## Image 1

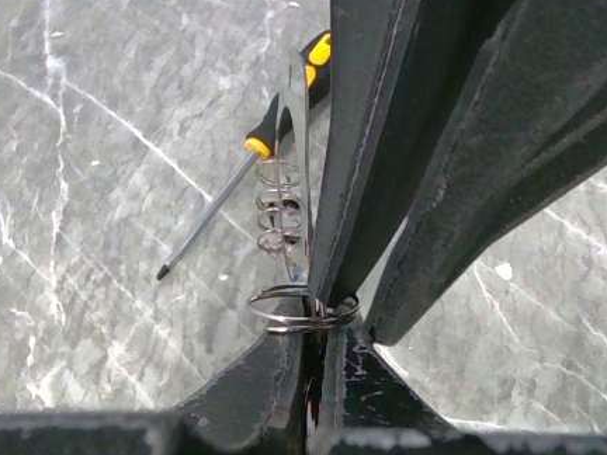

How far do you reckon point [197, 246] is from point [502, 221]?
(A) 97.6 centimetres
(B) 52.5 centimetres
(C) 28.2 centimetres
(C)
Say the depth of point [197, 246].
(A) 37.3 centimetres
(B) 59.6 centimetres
(A)
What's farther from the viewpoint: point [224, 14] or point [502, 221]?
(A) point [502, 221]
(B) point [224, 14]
(B)
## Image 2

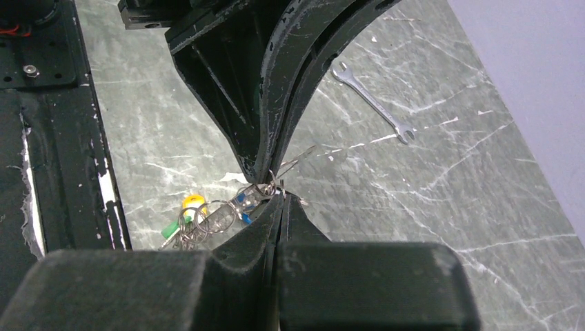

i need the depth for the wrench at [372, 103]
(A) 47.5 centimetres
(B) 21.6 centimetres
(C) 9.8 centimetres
(A)
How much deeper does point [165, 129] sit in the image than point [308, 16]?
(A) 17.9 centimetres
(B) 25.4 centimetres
(B)
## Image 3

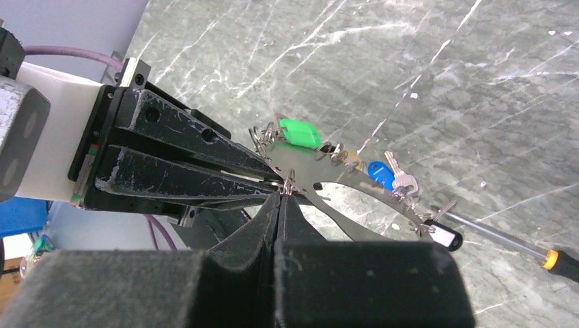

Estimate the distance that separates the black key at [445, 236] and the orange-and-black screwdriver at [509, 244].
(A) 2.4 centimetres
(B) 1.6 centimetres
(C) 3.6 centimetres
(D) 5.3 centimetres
(D)
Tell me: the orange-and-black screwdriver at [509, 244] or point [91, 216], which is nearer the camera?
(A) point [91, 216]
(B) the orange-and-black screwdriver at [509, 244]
(B)
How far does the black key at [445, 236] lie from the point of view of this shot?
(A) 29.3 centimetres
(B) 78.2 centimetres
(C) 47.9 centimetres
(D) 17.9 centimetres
(A)
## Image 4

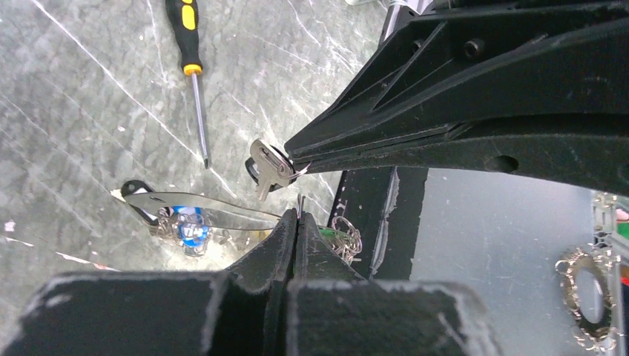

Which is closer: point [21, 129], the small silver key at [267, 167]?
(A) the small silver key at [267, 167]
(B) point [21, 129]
(A)
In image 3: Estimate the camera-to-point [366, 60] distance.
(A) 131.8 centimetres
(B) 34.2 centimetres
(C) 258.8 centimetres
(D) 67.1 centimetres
(B)
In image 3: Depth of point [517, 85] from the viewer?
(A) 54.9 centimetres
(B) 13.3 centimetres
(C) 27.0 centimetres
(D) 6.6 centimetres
(C)
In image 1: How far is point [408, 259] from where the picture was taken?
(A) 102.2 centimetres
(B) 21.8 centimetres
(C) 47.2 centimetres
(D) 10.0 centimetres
(D)
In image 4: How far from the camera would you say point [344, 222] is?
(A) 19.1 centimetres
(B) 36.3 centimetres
(B)
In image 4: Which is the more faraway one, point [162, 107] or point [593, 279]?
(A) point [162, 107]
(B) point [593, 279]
(B)
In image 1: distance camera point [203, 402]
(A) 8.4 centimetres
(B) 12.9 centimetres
(A)
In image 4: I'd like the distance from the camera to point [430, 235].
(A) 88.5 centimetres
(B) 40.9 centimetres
(B)
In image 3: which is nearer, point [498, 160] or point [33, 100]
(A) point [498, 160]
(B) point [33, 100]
(B)
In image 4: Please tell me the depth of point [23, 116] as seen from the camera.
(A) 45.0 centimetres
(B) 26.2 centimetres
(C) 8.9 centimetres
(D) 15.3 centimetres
(B)
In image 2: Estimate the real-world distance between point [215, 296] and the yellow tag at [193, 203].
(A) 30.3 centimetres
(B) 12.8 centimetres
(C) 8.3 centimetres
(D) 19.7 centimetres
(A)
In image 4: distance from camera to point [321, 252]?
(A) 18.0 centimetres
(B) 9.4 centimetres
(B)
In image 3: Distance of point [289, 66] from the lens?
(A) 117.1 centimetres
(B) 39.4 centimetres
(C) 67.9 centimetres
(B)
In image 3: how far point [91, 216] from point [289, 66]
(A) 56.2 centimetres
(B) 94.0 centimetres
(A)
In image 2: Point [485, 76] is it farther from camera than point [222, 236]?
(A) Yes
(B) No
(A)
